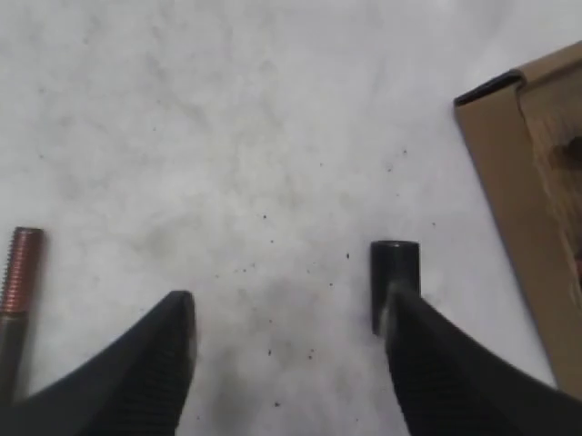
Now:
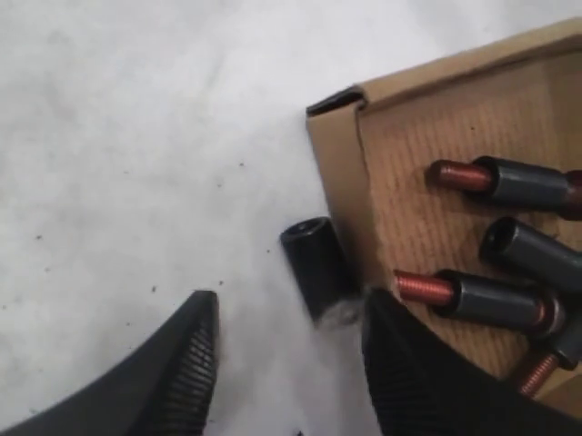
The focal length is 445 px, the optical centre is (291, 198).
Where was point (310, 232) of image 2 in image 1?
moved
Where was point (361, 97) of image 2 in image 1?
[519, 79]
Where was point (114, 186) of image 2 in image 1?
[307, 176]
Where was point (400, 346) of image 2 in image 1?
on the gripper
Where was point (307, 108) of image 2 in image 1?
[456, 99]
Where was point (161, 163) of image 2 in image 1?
[340, 155]
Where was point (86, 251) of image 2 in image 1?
[290, 228]
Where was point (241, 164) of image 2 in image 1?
[402, 152]
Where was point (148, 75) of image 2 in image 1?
[327, 86]
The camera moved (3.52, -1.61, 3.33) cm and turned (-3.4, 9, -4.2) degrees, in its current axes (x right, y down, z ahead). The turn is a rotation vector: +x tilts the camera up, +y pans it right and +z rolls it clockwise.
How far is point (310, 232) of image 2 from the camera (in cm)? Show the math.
Same point in image 1: it moved, so can't triangulate
Depth by eye ≈ 13.6 cm
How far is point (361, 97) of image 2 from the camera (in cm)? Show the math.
Same point in image 1: (519, 79)
Lens distortion: small
Corrected for the turn = (519, 79) rotated by (3.4, -9, 4.2) degrees = (448, 73)
Parallax in x = 448 - 361 = 87 px
Pixels from centre = 448 - 291 = 157 px
Depth = (focal length · move right - pixels from centre · move ahead) / parallax = (445 · 3.52 - 157 · 3.33) / 87 = (1566.4 - 522.81) / 87 = 1043.59 / 87 = 12.0 cm
